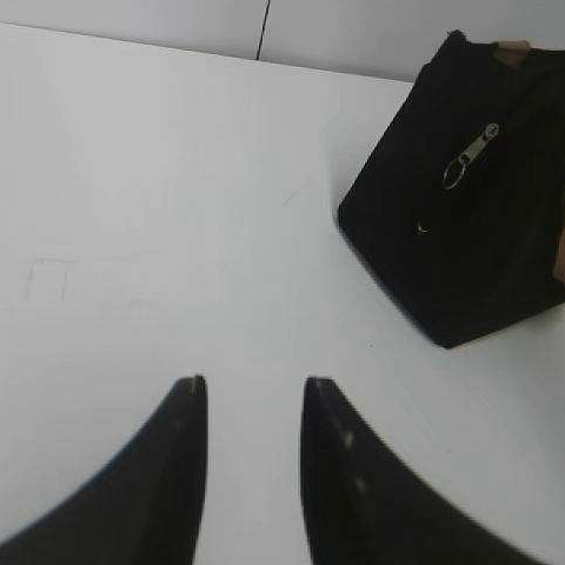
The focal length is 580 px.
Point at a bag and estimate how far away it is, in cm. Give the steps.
Pixel: (480, 208)
Edge pixels: (479, 45), (479, 336)
Apparent span = 336 - 45 = 291 px
True span: about 20.1 cm
Depth = focal length * true span / apparent span = 580 * 20.1 / 291 = 40.1 cm
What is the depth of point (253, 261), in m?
0.478
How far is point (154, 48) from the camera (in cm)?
69.0
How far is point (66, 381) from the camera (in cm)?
37.9
